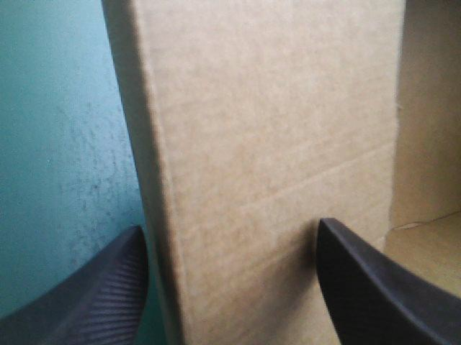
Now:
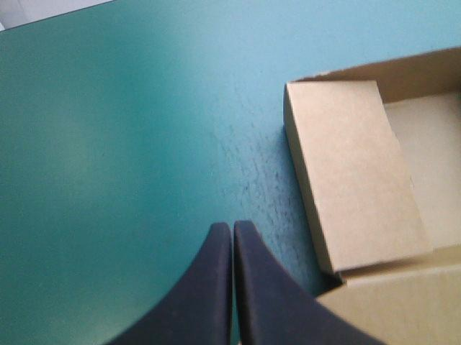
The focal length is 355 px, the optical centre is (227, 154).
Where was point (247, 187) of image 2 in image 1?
[97, 185]
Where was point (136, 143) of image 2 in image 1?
out of view
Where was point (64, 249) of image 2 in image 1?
out of view
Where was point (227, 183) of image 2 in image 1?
[69, 176]
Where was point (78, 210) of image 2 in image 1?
out of view
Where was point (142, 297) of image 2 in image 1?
out of view
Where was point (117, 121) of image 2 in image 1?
out of view
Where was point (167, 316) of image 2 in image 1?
on the gripper
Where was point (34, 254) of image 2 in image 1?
out of view
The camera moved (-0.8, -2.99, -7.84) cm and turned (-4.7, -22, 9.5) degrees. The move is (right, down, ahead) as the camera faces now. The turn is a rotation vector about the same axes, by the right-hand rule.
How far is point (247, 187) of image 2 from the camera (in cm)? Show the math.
In image 1: (97, 185)
Lens distortion: small
Corrected for the turn = (97, 185) rotated by (4.7, 22, -9.5) degrees = (242, 163)
Parallax in y = 163 − 187 = -24 px
Pixels from centre = 163 − 154 = 9 px
Depth = (focal length × move down − pixels from centre × move ahead) / parallax = (355 × (-2.99) − 9 × (-7.84)) / (-24) = (-1061.45 − (-70.56)) / (-24) = -990.89 / (-24) = 41.3 cm
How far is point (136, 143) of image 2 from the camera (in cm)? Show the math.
In image 1: out of view, so can't triangulate
Depth ≈ 44.1 cm
